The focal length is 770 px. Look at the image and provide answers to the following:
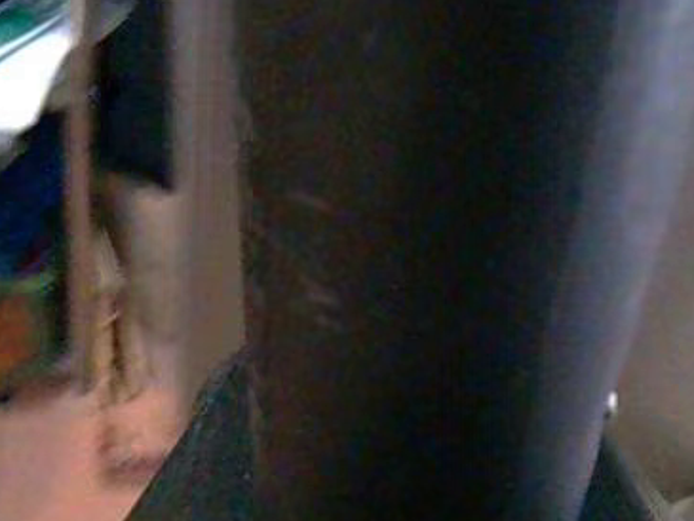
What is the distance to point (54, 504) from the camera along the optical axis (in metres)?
0.859

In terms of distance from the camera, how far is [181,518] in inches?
2.33

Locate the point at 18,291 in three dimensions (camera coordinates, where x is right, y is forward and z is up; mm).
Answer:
(-342, 787, -33)

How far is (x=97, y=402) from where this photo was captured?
950 mm

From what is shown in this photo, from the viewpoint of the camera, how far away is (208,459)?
0.064 meters

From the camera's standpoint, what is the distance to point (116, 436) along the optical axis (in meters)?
0.878

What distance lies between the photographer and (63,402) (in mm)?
944

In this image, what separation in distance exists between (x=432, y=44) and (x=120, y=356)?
864 millimetres

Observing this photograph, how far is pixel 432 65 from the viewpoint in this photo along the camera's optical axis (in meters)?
0.050

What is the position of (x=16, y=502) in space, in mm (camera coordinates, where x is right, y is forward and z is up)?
(-379, 850, -278)

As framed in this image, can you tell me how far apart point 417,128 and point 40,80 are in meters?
0.615

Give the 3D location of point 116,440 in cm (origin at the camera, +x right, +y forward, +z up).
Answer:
(-26.9, 87.7, -21.0)

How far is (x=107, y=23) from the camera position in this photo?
2.277 ft

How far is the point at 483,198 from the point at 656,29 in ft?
0.049

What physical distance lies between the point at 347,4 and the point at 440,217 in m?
0.015

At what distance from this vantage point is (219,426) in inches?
2.63
